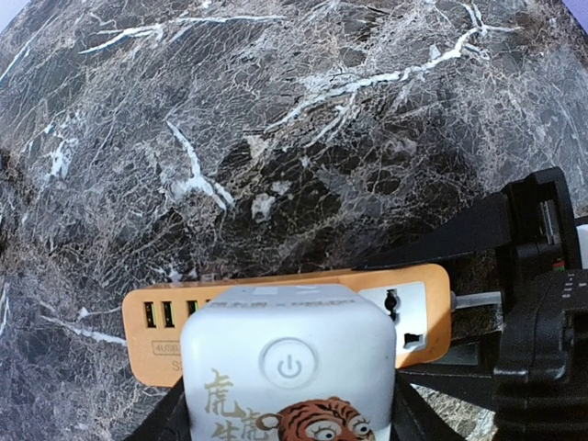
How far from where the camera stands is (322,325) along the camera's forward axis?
2.85 inches

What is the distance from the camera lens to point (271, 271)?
0.567ft

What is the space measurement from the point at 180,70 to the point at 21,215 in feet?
0.556

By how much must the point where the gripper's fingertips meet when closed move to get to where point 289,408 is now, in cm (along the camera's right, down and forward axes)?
(-0.2, -0.7, -2.3)

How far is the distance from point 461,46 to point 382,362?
215mm

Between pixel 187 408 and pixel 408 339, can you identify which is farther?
pixel 408 339

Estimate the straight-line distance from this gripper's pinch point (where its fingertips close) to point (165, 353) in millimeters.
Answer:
74

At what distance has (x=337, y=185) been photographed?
174 mm

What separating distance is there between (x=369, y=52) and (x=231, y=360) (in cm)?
19.2

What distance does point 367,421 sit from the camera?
2.74 inches

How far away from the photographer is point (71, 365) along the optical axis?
0.177m

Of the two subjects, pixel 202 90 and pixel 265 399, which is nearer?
pixel 265 399

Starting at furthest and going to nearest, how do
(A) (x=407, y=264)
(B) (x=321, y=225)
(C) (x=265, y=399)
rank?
1. (B) (x=321, y=225)
2. (A) (x=407, y=264)
3. (C) (x=265, y=399)

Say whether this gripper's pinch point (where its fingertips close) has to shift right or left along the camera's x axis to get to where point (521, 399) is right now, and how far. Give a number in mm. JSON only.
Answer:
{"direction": "right", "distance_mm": 37}

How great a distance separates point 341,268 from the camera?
171 mm

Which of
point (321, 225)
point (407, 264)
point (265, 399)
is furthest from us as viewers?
point (321, 225)

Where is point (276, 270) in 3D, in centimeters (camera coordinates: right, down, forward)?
(-0.6, 2.7, 17.3)

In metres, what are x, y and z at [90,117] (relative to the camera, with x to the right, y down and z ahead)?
(-0.142, -0.076, 0.190)

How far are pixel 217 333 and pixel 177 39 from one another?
0.673 feet

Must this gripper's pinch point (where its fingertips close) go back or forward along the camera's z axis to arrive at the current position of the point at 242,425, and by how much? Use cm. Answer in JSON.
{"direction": "back", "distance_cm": 2.3}

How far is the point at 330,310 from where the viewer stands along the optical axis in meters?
0.075

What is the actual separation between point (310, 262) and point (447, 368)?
0.091m

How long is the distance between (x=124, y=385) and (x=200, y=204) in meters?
0.134

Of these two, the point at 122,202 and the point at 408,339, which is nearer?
the point at 408,339

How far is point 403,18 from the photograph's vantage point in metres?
0.180

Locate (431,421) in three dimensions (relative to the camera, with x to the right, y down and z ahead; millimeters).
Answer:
(38, 52, 65)

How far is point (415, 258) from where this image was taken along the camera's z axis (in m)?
0.128
